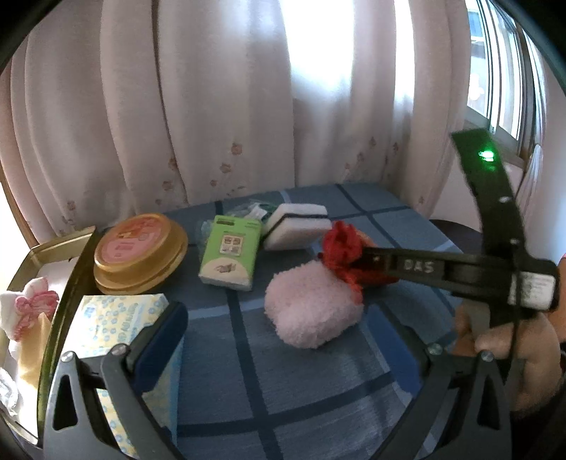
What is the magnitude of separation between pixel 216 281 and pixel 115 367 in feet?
0.444

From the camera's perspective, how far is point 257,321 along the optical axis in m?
0.175

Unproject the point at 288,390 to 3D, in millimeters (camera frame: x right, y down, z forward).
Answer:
(7, 106, 128)

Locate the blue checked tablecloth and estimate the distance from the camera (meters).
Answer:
(318, 382), 0.131 meters

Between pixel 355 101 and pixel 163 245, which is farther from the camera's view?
pixel 355 101

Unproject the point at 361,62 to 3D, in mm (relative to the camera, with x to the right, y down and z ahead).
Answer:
(130, -279, 239)

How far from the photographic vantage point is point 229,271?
18.6 centimetres

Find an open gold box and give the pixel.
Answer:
(70, 284)

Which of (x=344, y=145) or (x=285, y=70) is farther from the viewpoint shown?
(x=344, y=145)

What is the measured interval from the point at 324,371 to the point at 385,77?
411 mm

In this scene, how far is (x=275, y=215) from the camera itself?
0.209 meters

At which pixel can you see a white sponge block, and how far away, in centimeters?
(296, 226), 19.7 centimeters

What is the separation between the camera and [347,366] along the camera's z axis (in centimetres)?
13.9

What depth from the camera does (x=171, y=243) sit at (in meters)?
0.199

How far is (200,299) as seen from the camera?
191 millimetres

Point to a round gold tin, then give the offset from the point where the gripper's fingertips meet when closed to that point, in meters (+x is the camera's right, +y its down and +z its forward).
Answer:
(138,253), offset (-0.128, -0.023, 0.039)

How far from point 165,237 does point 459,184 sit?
2.535 feet

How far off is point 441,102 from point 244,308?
380 millimetres

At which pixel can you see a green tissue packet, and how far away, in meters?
(230, 253), 0.193 meters

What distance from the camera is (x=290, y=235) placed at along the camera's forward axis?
0.204m

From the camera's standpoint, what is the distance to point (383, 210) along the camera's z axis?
1.015 ft

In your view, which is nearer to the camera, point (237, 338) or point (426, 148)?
point (237, 338)

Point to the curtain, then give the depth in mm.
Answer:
[219,106], 248 mm
